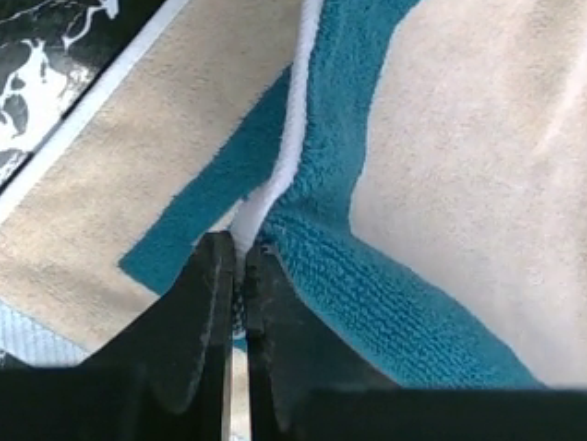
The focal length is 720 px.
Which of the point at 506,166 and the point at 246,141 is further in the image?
the point at 506,166

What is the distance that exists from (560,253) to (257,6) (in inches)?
8.03

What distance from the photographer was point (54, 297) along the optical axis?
0.877 feet

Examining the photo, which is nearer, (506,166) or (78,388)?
(78,388)

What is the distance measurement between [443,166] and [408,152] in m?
0.02

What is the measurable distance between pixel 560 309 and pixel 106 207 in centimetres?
24.1

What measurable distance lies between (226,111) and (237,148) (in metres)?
0.02

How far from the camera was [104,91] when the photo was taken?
0.806ft

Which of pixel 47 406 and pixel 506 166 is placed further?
pixel 506 166

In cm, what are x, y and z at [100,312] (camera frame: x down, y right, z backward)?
(3.5, -7.5, -27.8)

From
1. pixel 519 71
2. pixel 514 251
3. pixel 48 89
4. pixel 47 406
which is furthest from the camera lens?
pixel 514 251

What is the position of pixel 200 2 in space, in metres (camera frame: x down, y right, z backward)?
(-0.077, -0.033, -0.247)

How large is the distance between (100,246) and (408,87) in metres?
0.14

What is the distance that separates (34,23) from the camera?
228 mm

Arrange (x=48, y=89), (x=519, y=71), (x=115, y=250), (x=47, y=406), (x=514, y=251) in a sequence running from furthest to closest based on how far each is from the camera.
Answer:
(x=514, y=251)
(x=519, y=71)
(x=115, y=250)
(x=48, y=89)
(x=47, y=406)

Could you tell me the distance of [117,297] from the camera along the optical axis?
0.28 m

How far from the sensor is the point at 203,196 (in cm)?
28.1

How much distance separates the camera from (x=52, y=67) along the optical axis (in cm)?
23.7

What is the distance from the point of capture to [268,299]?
10.4 cm

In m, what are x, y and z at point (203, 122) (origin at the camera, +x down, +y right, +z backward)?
(-0.037, -0.034, -0.267)

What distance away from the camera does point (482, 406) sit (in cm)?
3.5

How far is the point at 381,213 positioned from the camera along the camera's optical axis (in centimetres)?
31.0
